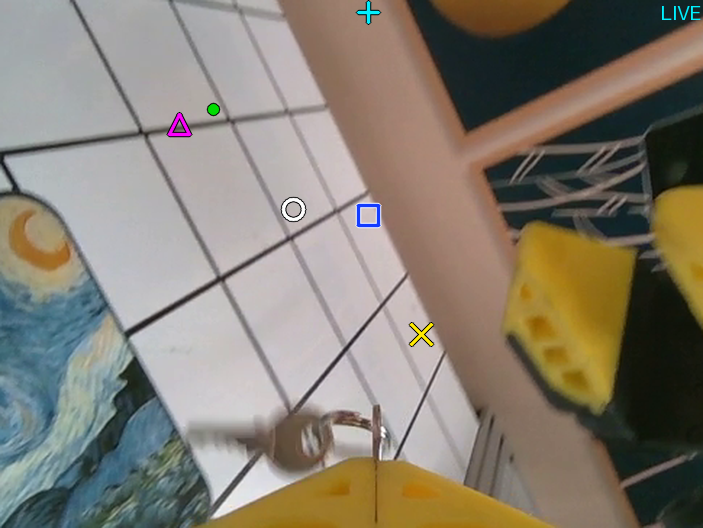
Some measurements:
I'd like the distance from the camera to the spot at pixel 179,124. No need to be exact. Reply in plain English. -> The camera is separated from the spot at pixel 179,124 by 39 centimetres.
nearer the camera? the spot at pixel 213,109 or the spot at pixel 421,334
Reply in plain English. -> From the camera's viewpoint, the closer of the spot at pixel 213,109 and the spot at pixel 421,334 is the spot at pixel 213,109.
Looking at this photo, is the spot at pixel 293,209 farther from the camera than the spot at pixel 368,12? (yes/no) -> No
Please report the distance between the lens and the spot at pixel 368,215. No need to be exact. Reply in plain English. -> As far as I can tell, the spot at pixel 368,215 is 61 centimetres from the camera.
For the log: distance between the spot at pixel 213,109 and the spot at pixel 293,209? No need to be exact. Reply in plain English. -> Measured in 3D, the distance from the spot at pixel 213,109 to the spot at pixel 293,209 is 10 centimetres.
